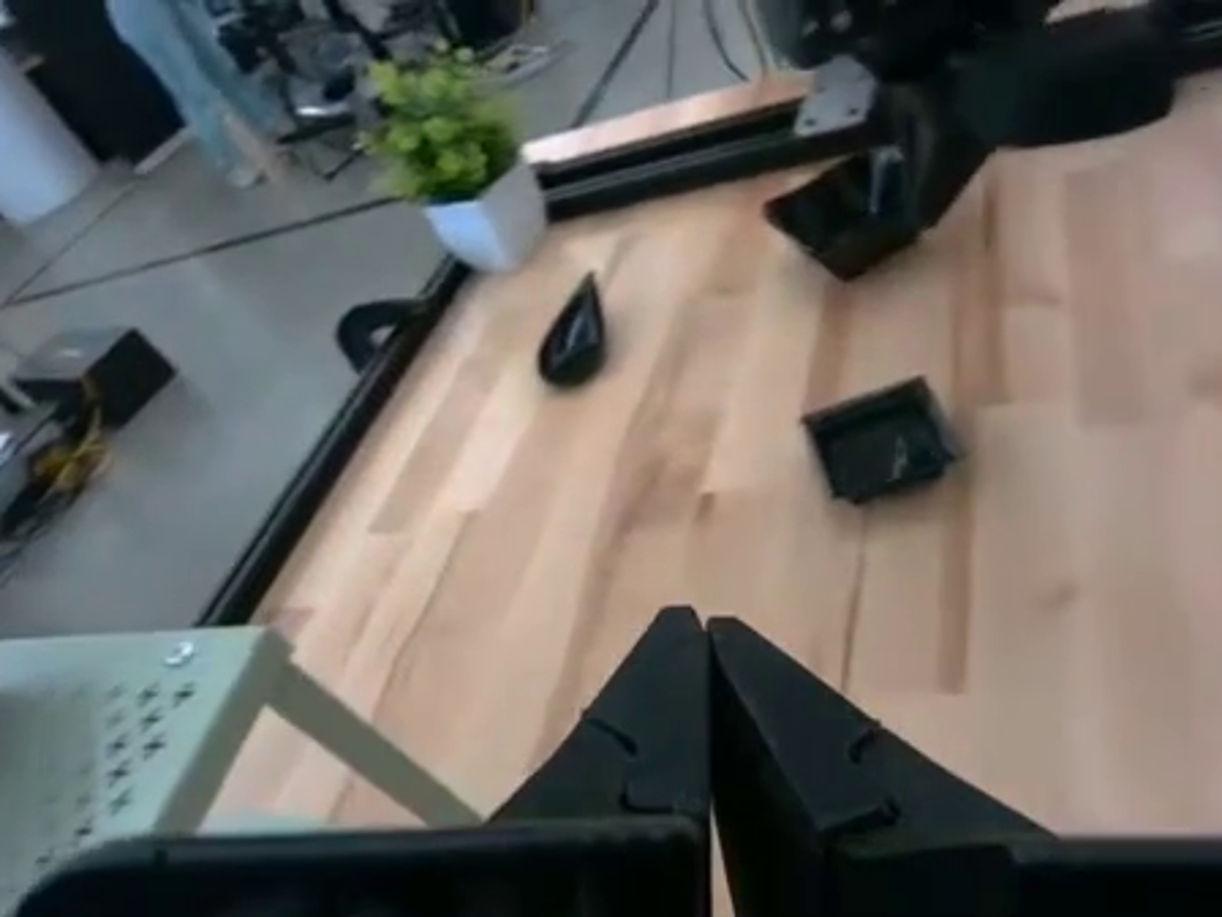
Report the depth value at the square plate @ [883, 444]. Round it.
41cm
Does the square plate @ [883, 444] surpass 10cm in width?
No
